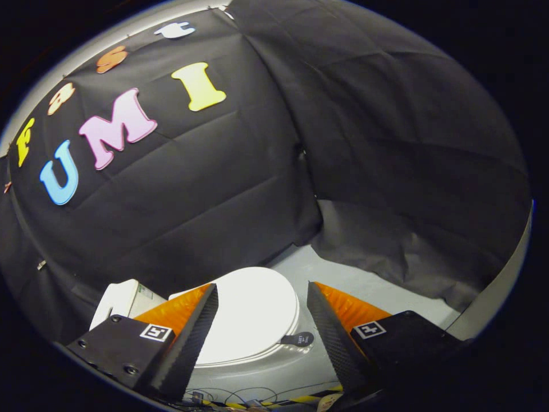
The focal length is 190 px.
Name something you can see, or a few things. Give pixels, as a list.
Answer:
- closed toilet lid (249,312)

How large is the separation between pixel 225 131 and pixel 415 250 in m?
0.939

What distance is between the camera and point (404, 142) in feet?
1.450

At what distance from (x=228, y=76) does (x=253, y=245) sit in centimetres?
92.7

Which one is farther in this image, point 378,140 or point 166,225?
point 166,225

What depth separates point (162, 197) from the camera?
0.682 metres

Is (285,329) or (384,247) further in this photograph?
(384,247)

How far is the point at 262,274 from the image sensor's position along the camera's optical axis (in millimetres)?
487

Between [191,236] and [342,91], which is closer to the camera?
[342,91]

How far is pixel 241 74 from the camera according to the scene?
611 mm

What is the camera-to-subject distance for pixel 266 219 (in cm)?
90.0

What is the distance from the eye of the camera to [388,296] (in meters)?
0.538

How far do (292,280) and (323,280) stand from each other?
0.157 m

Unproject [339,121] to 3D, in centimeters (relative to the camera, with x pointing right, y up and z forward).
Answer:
(24.6, 36.3, 60.7)

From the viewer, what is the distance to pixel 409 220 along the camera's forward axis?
0.578 m

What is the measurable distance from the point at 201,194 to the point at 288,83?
664 mm

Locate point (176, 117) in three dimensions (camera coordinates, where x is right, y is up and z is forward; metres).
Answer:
(-0.382, 0.414, 0.593)

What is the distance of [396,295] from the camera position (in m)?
0.526
